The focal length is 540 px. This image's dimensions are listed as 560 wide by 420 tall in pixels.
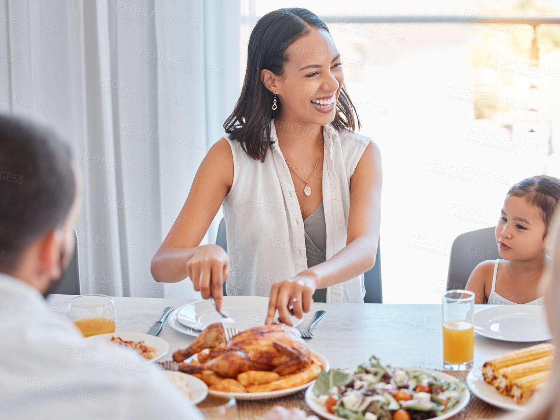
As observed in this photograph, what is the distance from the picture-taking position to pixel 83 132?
2875mm

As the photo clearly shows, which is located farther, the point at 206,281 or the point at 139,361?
the point at 206,281

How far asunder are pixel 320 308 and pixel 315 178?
27.5 inches

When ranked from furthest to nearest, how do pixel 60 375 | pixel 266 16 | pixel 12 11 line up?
pixel 12 11 → pixel 266 16 → pixel 60 375

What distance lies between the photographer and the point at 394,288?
3112mm

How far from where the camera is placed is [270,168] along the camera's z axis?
202 centimetres

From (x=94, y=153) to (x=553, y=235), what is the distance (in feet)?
8.58

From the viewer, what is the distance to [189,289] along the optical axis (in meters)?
2.99

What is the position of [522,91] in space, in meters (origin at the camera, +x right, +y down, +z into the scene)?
(1.31, -0.64, 2.91)

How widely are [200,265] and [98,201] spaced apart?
5.97 feet

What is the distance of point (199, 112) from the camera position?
2.82 m

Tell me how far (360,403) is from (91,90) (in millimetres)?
2465

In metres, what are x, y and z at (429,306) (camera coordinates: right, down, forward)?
(0.42, 0.27, 1.51)

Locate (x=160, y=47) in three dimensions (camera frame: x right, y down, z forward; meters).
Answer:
(-0.61, -0.83, 2.77)

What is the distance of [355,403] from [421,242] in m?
2.28

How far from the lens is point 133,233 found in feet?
9.57

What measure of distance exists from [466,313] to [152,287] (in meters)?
2.16

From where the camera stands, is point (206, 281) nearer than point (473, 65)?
Yes

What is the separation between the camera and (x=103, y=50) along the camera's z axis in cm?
280

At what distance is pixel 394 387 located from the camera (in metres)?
0.93

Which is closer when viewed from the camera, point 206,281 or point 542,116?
point 206,281

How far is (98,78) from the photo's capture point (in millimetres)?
2834

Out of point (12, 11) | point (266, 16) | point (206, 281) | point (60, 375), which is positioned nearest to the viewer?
point (60, 375)
